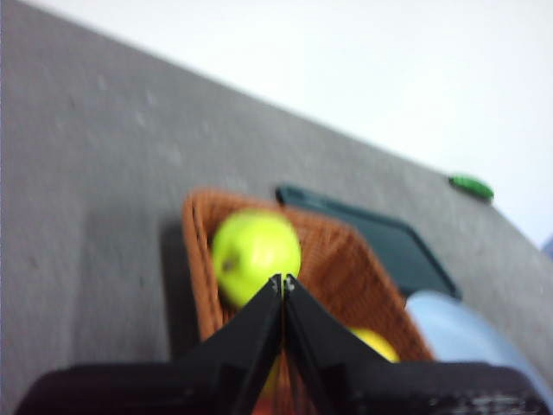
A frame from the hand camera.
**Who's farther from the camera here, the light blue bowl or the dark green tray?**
The dark green tray

